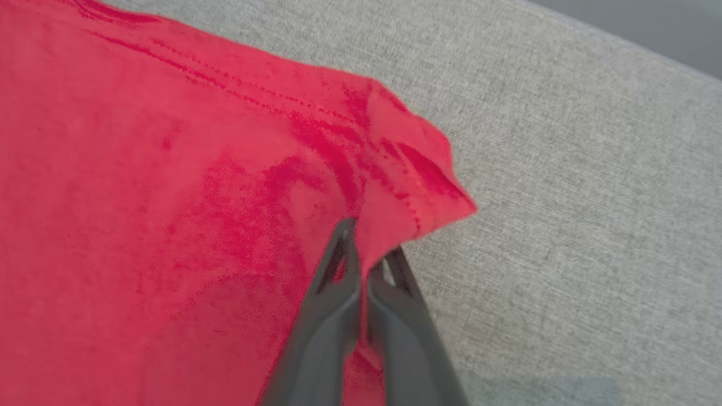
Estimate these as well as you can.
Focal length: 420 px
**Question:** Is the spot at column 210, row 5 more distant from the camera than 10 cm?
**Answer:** Yep.

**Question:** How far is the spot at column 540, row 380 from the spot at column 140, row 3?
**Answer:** 19.8 cm.

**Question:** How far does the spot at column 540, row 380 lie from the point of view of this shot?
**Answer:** 14.0 cm.

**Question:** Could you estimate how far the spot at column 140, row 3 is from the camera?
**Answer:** 15.5 cm.

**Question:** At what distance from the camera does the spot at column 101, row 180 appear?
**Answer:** 13.9 cm.

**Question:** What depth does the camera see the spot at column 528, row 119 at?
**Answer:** 15.8 cm.

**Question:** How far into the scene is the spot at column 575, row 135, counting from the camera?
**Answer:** 15.9 cm.

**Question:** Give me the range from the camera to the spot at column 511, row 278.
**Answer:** 14.5 cm.

